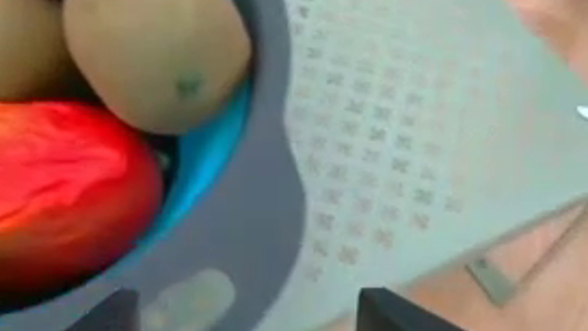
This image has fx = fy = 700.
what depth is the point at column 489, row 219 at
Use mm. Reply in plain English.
Looking through the camera, the point at column 489, row 219 is about 277 mm away.
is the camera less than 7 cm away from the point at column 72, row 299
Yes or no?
No
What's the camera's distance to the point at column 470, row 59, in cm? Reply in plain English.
The point at column 470, row 59 appears at a camera distance of 31.9 cm.
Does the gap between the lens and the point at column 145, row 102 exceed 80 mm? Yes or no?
Yes
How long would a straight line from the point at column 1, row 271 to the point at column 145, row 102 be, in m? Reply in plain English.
The point at column 1, row 271 and the point at column 145, row 102 are 0.064 m apart.
